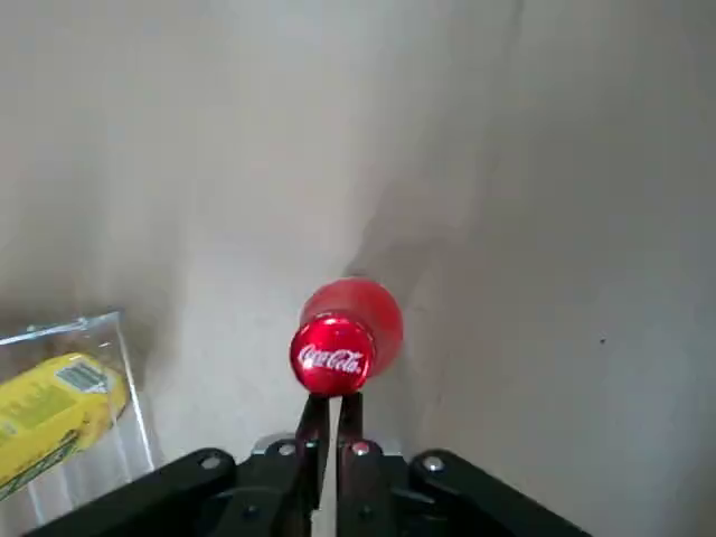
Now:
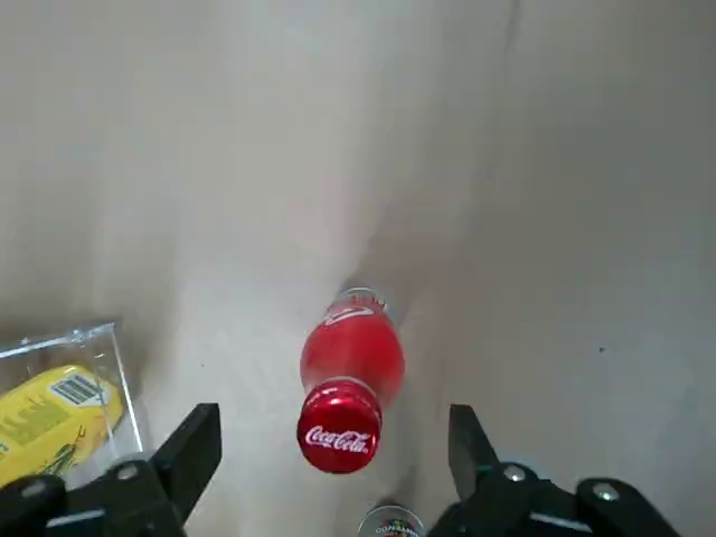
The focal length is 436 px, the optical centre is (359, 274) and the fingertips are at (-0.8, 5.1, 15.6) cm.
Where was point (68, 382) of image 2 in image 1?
[73, 369]
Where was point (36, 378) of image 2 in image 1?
[42, 365]
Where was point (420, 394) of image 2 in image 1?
[419, 383]
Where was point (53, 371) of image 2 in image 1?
[58, 359]
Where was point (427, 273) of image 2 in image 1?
[428, 263]
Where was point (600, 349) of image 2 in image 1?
[599, 341]
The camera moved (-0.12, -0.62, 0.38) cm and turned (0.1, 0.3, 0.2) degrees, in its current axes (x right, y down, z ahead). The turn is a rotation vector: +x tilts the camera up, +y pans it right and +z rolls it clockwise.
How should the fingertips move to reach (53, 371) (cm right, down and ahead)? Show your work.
Match in image 1: (58, 359)
Lens distortion: small
With the camera's turn undone = (58, 359) rotated by (-0.1, -0.3, -0.2) degrees = (55, 361)
Parallax in y = 361 - 371 = -10 px
Pixels from centre = 361 - 274 = 87 px
Depth = (focal length × move down - pixels from centre × move ahead) / parallax = (436 × (-0.62) - 87 × 0.38) / (-10) = (-270.32 - 33.06) / (-10) = -303.38 / (-10) = 30.3 cm
Right of the camera ≈ -21.6 cm
Down from the camera ≈ 6.9 cm
From the fingertips = (right, down, depth) - fingertips = (-21.6, 6.9, 30.3) - (-0.8, 5.1, 15.6) = (-20.8, 1.8, 14.7) cm
Between the fingers? no
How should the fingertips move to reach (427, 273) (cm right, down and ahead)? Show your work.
Match in image 1: (428, 263)
Lens distortion: small
With the camera's turn undone = (428, 263) rotated by (-0.1, -0.3, -0.2) degrees = (426, 264)
Parallax in y = 264 - 273 = -9 px, too small to triangulate
Depth ≈ 31.7 cm
Right of the camera = (x - centre x) × depth / focal length = (427 - 359) × 31.7 / 436 = 4.9 cm
Down from the camera = (y - centre y) × depth / focal length = (273 - 274) × 31.7 / 436 = -0.1 cm
From the fingertips = (right, down, depth) - fingertips = (4.9, -0.1, 31.7) - (-0.8, 5.1, 15.6) = (5.7, -5.2, 16.1) cm
Between the fingers? no
